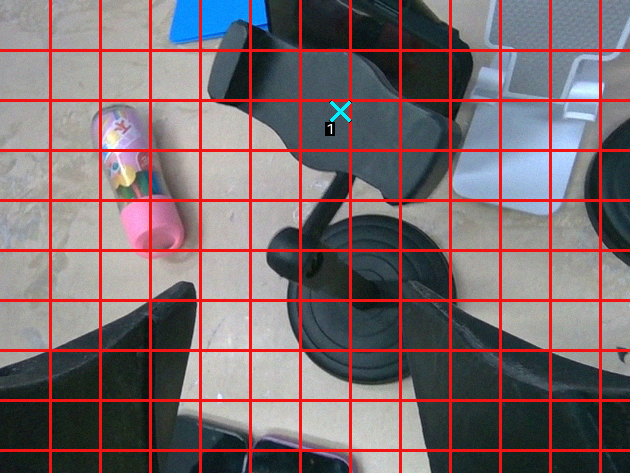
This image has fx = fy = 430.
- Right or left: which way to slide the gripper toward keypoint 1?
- Right, as far as I can tell.
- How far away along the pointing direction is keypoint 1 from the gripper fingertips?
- That'd be 0.03m.
